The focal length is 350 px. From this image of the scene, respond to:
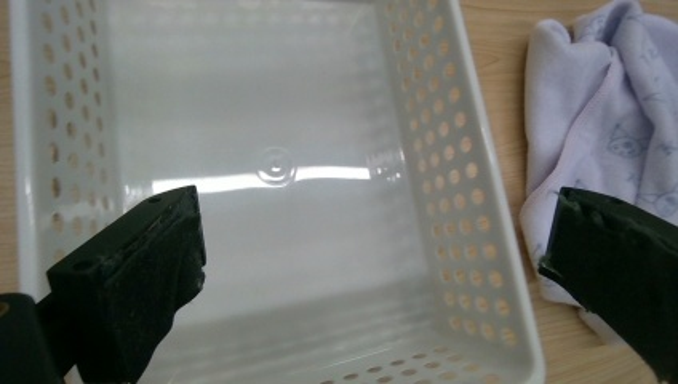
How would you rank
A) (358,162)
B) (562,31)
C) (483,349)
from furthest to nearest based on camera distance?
(562,31) → (358,162) → (483,349)

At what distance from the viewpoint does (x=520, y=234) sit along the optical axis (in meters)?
0.266

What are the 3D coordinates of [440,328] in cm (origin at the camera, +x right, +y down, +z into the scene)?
(7.0, 9.3, 23.4)

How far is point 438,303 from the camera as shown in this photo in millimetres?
236

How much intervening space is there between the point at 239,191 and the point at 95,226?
0.079m

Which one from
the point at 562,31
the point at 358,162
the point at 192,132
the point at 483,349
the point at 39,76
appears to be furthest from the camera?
the point at 562,31

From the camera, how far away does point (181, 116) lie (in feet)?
0.727

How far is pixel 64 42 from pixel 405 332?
250 millimetres

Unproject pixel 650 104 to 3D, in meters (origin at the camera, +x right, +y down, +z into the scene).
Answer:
(0.232, -0.064, 0.255)

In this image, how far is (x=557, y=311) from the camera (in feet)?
0.868

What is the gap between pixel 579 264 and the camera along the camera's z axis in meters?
0.079

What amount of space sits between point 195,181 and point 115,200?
4.5 cm

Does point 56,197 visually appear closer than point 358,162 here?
Yes

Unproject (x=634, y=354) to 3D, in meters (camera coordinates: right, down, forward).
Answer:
(0.237, 0.130, 0.274)

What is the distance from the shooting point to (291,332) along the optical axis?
8.40 inches

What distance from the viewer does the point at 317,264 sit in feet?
0.740

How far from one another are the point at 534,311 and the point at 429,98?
17.9 centimetres

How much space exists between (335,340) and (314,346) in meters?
0.014

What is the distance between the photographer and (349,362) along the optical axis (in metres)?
0.218

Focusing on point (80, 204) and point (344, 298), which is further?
point (344, 298)

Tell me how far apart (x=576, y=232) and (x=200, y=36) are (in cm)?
24.4

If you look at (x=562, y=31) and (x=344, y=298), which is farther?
(x=562, y=31)

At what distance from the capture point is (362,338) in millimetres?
224
